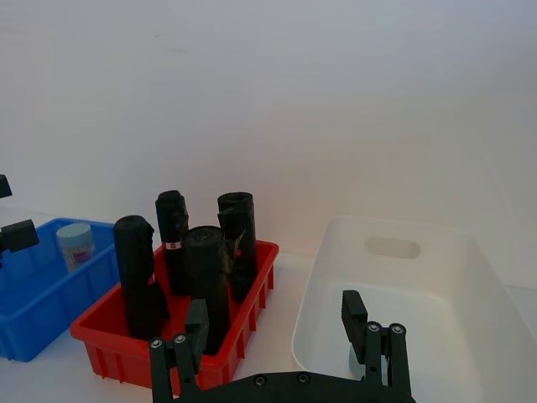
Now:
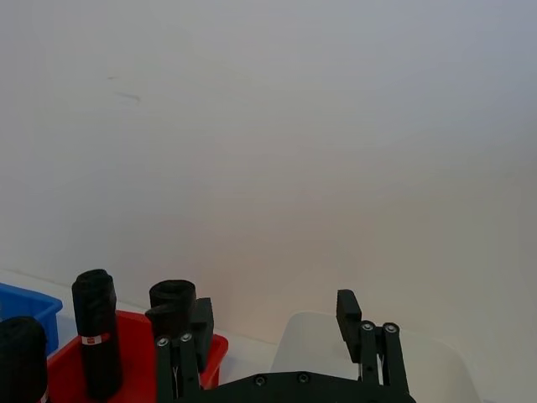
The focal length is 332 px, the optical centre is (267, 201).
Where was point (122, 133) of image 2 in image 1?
[170, 85]
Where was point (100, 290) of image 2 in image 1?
[176, 205]
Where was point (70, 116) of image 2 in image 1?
[124, 74]
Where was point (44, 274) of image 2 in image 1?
[108, 220]
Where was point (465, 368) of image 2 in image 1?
[472, 243]
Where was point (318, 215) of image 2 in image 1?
[345, 137]
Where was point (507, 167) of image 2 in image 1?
[504, 75]
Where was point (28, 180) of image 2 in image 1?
[90, 137]
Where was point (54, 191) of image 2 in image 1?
[114, 144]
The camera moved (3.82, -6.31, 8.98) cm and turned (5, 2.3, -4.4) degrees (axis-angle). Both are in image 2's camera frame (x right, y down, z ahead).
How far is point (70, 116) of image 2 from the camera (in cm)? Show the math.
Same point in image 1: (124, 74)
Lens distortion: small
Without the rotation = (124, 74) rotated by (-5, -2.3, 4.4) degrees = (122, 93)
Shift in x = 122 - 70 = 52 px
Pixels from centre = 122 - 267 = -145 px
Depth = (focal length * move right - pixels from centre * move ahead) / shift = (332 * 3.82 - (-145) * 8.98) / 52 = (1268.24 - (-1302.1)) / 52 = 2570.34 / 52 = 49.4 cm
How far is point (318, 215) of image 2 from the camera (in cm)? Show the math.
Same point in image 1: (345, 137)
Lens distortion: small
Without the rotation = (345, 137) rotated by (-5, -2.3, 4.4) degrees = (334, 173)
Shift in y = 173 - 215 = -42 px
Pixels from centre = 173 - 201 = -28 px
Depth = (focal length * move down - pixels from centre * move ahead) / shift = (332 * (-6.31) - (-28) * 8.98) / (-42) = (-2094.92 - (-251.44)) / (-42) = -1843.48 / (-42) = 43.9 cm
